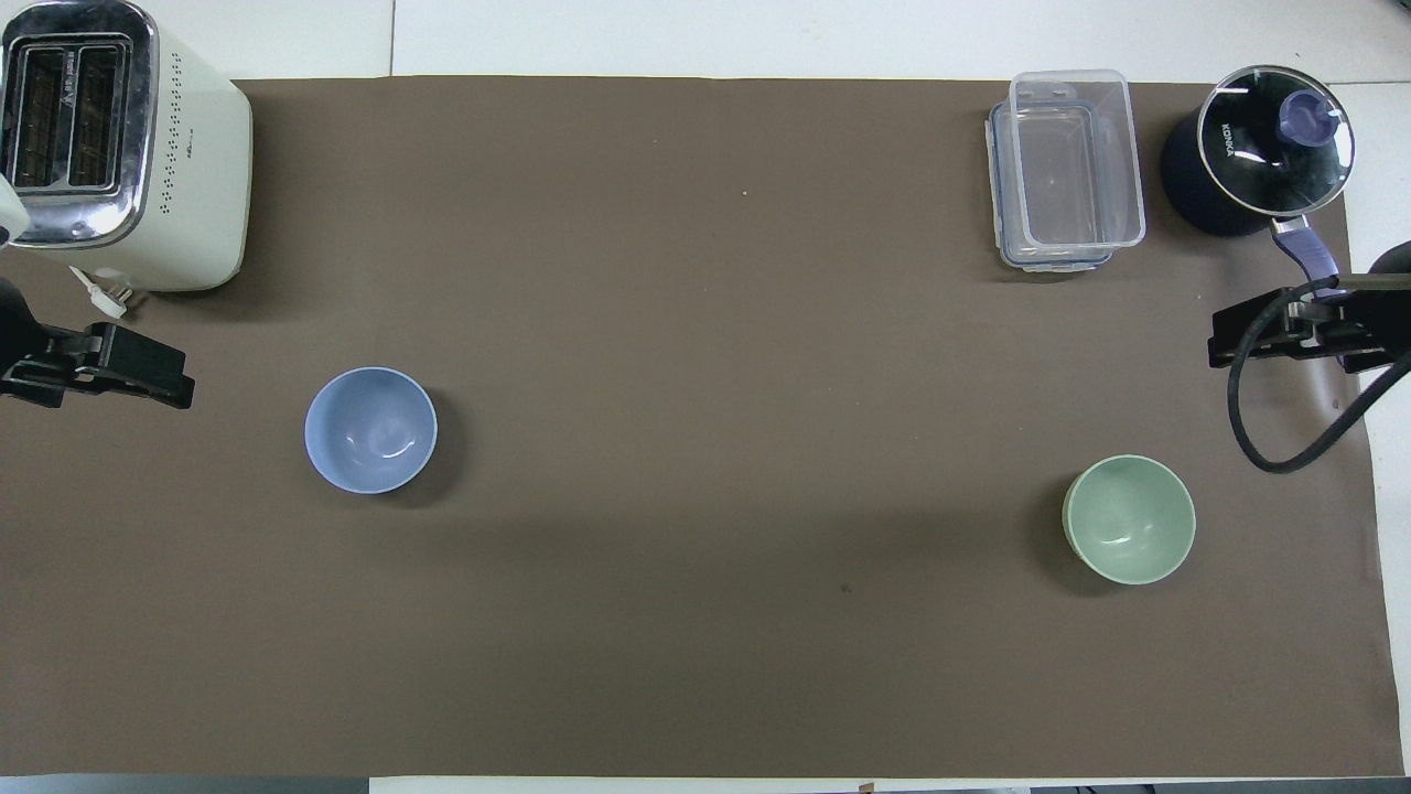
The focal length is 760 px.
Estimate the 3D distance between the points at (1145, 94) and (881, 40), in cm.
31.9
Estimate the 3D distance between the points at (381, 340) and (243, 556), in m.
0.283
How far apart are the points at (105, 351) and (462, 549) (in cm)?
46.6
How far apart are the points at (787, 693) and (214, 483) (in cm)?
67.8
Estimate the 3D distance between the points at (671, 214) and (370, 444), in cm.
43.1
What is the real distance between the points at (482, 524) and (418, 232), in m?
0.348
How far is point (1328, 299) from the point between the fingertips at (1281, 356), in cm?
10.4
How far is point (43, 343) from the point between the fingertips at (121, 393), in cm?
11.2
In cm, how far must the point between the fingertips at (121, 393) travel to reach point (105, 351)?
11.8
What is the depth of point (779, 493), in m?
0.848
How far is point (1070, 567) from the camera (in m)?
0.833
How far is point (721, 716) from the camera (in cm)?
81.8
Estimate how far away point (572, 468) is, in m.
0.849
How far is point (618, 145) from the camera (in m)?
0.892
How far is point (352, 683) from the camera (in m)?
0.815
